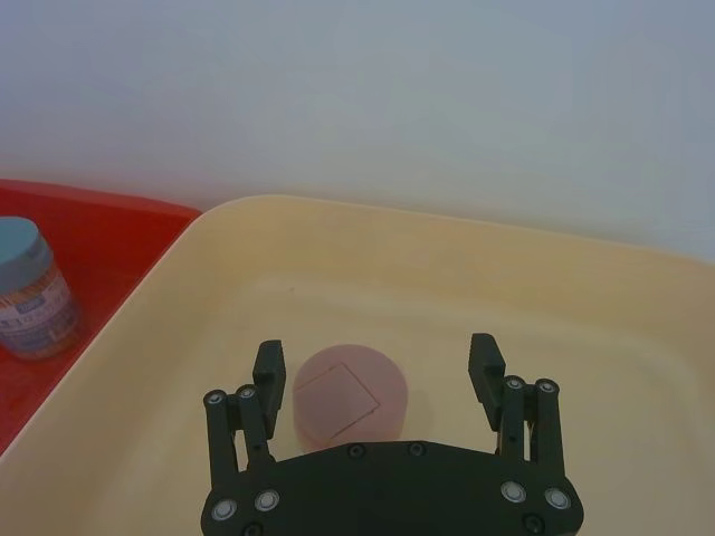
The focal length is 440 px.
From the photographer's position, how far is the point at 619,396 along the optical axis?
281 millimetres

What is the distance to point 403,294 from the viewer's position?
0.33 m

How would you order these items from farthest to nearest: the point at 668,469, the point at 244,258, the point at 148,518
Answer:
the point at 244,258, the point at 668,469, the point at 148,518

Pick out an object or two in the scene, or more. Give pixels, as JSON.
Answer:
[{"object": "pink-lidded jar", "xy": [352, 400]}]

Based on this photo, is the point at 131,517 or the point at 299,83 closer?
the point at 131,517

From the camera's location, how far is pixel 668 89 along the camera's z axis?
0.22 metres

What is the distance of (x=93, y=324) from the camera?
303mm

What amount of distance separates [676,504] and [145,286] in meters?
0.31

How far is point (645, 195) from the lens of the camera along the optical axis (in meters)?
0.27

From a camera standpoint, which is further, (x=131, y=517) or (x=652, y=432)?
(x=652, y=432)

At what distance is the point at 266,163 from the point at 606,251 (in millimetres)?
234

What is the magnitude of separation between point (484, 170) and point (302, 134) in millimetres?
122

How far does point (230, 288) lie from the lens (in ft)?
1.05

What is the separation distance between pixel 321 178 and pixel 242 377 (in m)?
0.15

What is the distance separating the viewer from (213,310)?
307 mm

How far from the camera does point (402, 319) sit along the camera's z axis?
323 mm

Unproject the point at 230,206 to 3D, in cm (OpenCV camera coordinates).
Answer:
(-8.6, -4.1, 29.3)

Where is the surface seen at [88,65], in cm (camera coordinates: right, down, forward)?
(-18.6, -13.9, 29.8)
